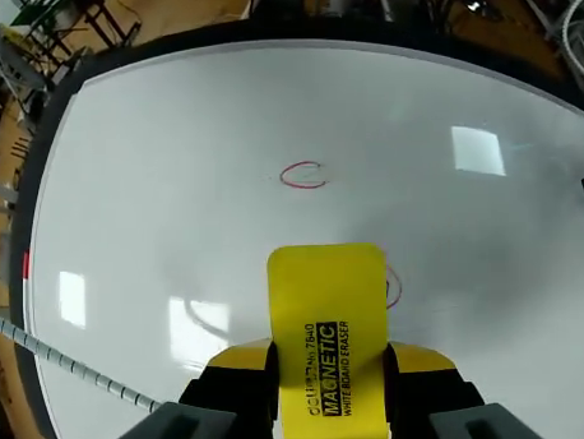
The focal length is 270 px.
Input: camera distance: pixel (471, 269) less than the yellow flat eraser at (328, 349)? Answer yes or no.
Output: no
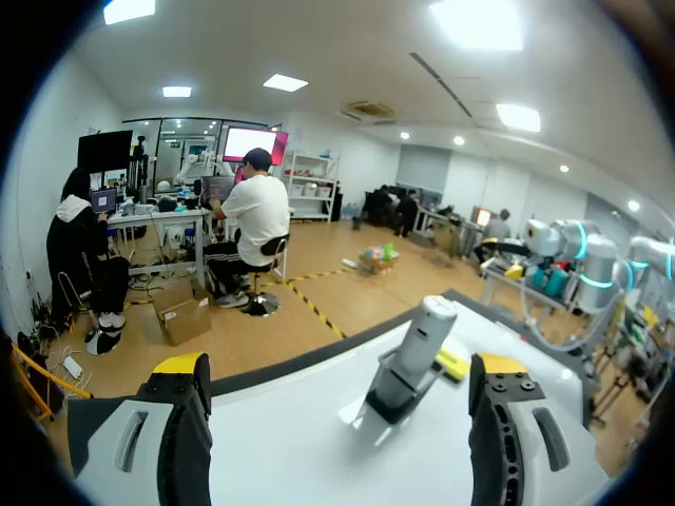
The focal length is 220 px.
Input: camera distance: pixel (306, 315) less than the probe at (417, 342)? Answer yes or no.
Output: no
